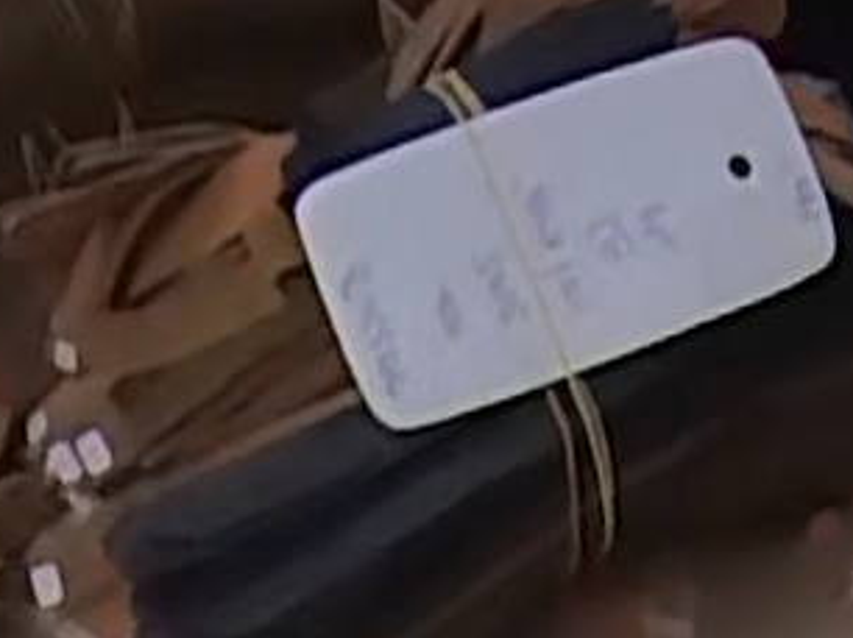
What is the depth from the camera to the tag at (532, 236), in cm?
42.4
